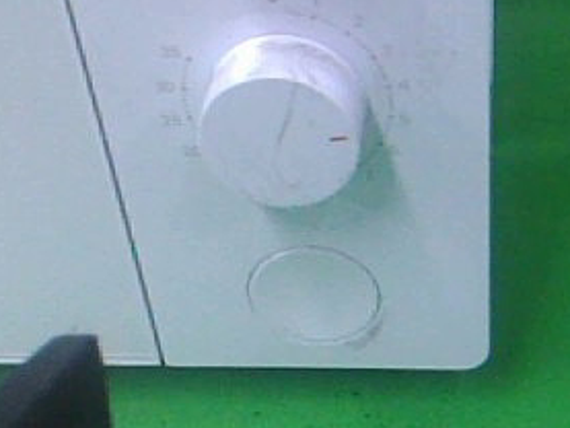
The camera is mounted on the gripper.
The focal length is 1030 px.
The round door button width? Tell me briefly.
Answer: From the image, the width of the round door button is estimated at 3.5 cm.
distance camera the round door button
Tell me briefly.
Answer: The z-distance from the camera to the round door button is 27.4 cm.
